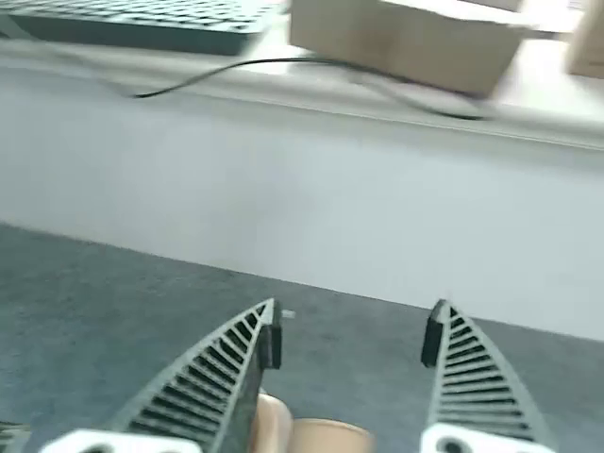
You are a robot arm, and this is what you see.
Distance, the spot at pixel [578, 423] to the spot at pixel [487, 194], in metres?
0.238m.
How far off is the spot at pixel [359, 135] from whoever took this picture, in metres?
0.404m.
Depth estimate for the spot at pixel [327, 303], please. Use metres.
0.528m.
